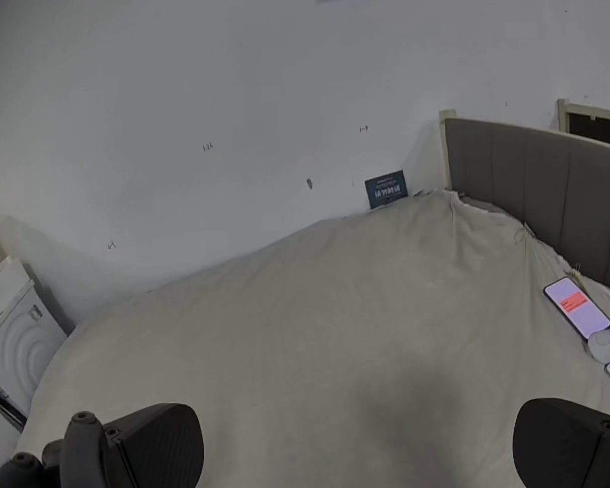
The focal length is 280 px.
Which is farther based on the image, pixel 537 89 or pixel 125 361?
pixel 537 89

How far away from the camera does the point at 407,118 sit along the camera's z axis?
106.8 centimetres

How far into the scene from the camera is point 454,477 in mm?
268

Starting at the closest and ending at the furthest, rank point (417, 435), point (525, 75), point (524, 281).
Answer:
point (417, 435) → point (524, 281) → point (525, 75)

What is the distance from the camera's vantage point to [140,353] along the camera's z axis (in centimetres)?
79.4

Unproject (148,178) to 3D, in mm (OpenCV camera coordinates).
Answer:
(-674, -278, 1096)

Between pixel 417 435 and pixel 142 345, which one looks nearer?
pixel 417 435

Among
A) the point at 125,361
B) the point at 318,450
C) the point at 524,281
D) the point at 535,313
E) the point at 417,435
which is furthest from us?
the point at 125,361

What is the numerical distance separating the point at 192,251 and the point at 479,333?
116.1cm

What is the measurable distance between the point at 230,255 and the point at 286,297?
54.9 cm

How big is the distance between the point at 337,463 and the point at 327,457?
20mm

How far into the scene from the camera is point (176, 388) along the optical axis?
1.997 feet

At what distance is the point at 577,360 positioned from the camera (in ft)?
0.996

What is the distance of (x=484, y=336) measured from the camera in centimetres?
44.3

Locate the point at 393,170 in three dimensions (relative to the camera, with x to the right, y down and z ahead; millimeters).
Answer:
(372, -321, 1159)

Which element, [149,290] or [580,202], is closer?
[580,202]

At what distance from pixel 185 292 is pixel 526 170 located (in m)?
1.220

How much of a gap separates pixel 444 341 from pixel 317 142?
34.91 inches

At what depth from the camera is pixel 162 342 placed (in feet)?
2.646

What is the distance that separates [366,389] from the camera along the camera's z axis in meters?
0.457

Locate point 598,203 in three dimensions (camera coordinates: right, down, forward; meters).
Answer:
(0.584, -0.100, 0.359)

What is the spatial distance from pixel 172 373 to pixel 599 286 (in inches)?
40.92

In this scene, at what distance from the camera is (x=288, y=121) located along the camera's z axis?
41.57 inches
